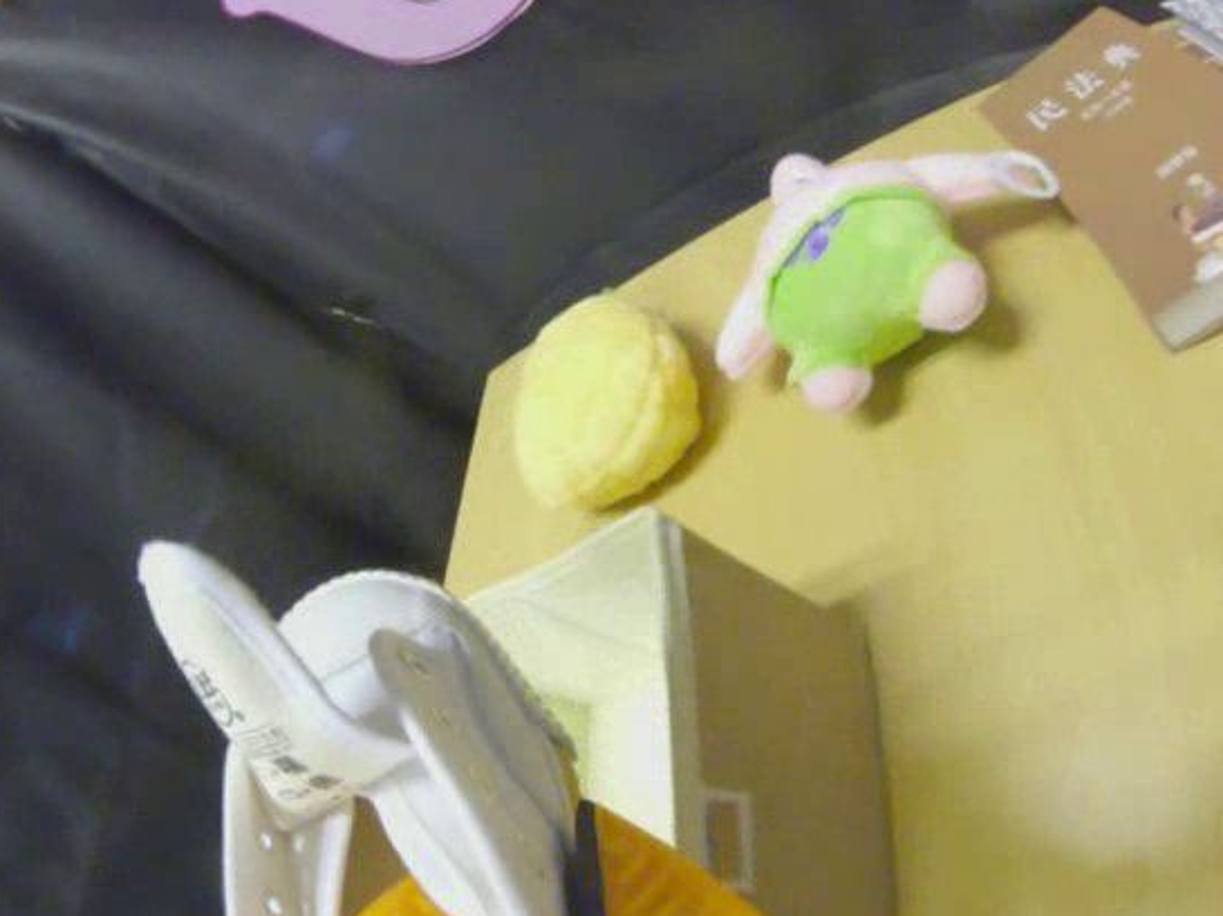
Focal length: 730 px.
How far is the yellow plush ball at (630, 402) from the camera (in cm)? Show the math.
Physical size ≈ 13.0 cm
Edge pixels: (521, 396), (697, 407)
Size in the image = √((697 − 521)² + (407 − 396)²) = 176 px
Distance from the camera = focal length × physical size ÷ size in the image = 730 × 13.0 ÷ 176 = 53.9 cm
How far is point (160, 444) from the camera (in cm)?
77.6
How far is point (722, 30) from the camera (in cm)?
55.5
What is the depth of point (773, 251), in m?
0.401
